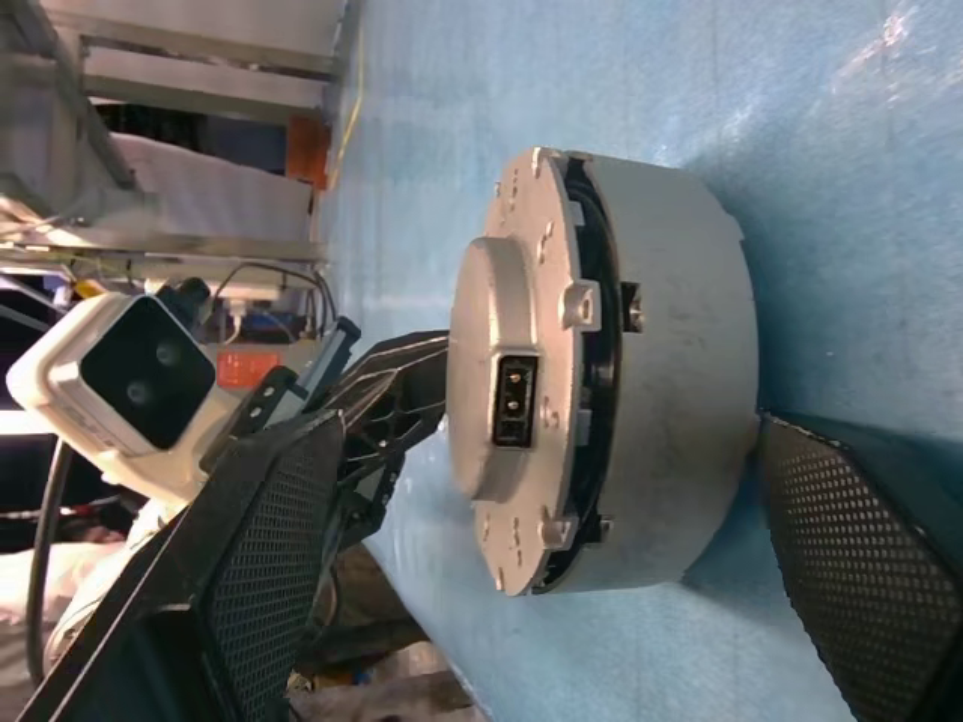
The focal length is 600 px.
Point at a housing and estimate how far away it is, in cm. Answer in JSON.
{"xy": [685, 378], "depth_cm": 9.1}
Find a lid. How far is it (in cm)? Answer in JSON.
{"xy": [519, 378], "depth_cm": 9.4}
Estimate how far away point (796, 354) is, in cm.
10.3
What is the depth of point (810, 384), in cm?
10.0
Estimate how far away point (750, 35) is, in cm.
11.8
